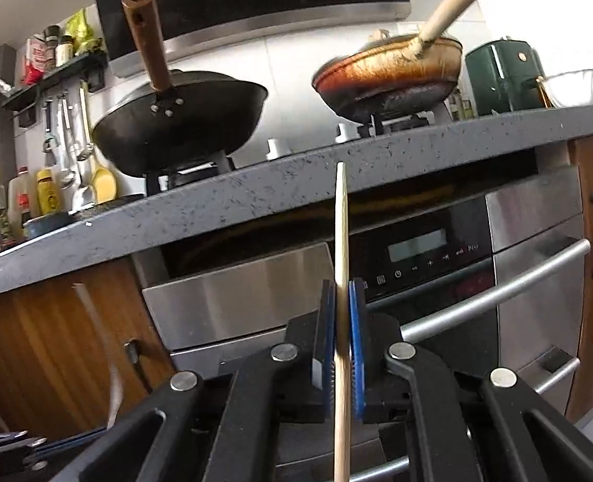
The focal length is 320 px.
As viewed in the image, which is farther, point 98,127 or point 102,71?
point 102,71

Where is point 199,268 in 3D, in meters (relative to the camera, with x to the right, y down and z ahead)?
(-0.102, 0.030, 0.325)

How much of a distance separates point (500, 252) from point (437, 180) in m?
0.130

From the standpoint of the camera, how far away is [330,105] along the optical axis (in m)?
0.596

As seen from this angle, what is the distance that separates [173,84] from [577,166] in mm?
601

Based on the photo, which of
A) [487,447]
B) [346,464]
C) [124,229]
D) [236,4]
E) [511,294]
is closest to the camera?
[487,447]

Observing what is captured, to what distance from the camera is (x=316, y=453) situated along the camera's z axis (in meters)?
0.363

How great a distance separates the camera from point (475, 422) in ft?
0.205

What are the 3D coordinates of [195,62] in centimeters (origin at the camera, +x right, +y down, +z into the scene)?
(-30.3, -49.2, 77.6)

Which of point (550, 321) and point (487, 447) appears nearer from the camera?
point (487, 447)

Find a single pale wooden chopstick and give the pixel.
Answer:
(341, 225)

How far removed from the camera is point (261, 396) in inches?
2.66

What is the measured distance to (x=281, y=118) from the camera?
0.824 m

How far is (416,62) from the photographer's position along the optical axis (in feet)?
1.440

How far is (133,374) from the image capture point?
32.0cm

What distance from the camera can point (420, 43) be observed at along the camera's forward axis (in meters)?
0.404

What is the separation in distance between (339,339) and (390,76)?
0.483 meters

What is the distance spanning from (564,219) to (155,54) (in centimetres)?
56.9
